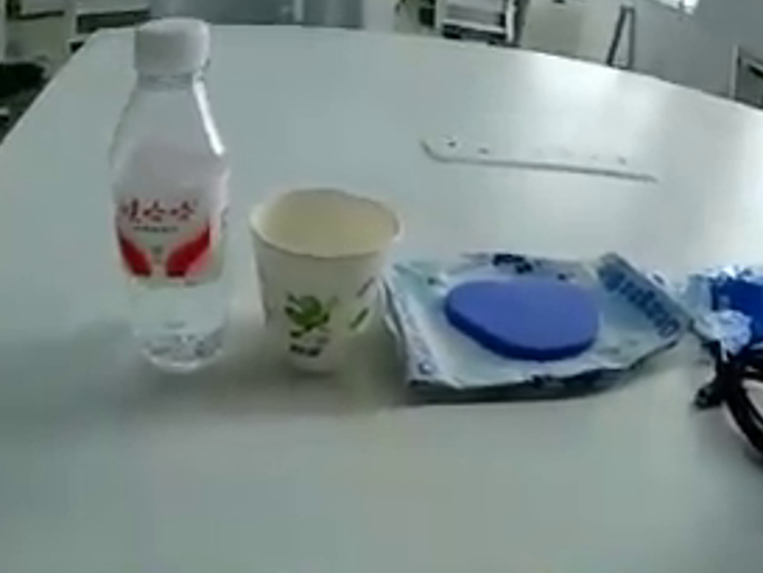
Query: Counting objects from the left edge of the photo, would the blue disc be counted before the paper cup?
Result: no
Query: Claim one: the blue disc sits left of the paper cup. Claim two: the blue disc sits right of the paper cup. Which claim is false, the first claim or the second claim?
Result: the first claim
